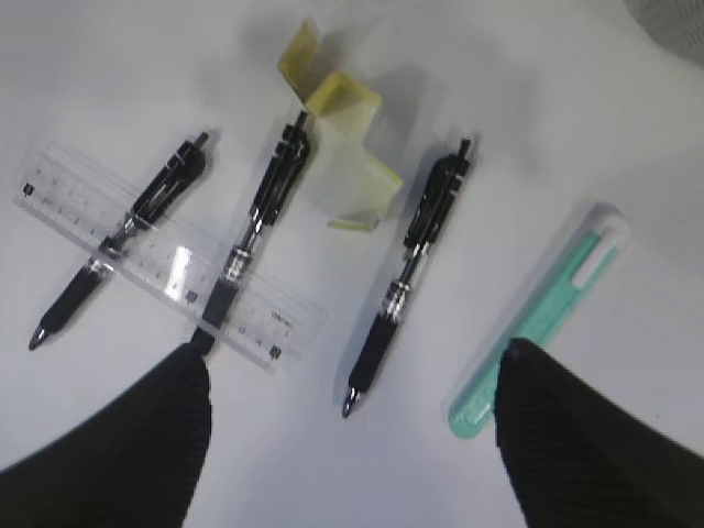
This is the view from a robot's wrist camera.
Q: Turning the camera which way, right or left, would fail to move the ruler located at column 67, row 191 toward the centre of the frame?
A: Right.
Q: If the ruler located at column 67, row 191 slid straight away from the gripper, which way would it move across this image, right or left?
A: Left.
